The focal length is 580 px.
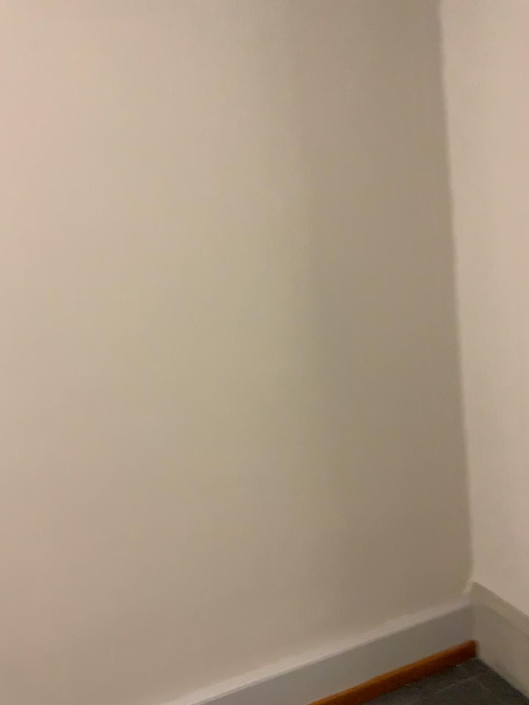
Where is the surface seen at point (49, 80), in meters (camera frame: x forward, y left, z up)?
(1.48, 0.54, 0.67)

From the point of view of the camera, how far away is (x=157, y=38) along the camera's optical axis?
1.56 metres

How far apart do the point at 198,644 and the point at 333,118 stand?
163 cm

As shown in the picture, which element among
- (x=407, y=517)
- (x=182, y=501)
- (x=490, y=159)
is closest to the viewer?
(x=182, y=501)

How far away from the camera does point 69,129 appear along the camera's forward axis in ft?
4.93

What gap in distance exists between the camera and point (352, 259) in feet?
5.94

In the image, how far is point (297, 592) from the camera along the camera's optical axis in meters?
1.85

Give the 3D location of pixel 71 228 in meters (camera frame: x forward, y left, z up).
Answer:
(1.52, 0.50, 0.30)

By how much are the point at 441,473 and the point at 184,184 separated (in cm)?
127

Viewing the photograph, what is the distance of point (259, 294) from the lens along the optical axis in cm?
172

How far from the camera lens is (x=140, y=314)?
160cm

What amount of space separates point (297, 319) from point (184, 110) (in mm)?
671

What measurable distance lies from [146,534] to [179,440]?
28 cm

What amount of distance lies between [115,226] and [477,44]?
123cm

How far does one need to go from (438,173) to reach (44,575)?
66.4 inches

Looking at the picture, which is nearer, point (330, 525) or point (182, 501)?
point (182, 501)

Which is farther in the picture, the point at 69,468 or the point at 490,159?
the point at 490,159

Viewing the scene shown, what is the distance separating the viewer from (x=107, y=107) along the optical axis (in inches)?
60.2

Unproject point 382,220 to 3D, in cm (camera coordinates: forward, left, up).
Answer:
(184, -38, 39)

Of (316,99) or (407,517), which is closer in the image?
(316,99)

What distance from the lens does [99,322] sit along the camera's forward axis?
156 centimetres

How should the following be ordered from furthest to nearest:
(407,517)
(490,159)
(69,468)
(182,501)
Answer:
(407,517) > (490,159) > (182,501) > (69,468)

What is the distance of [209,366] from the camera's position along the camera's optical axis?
1684 millimetres
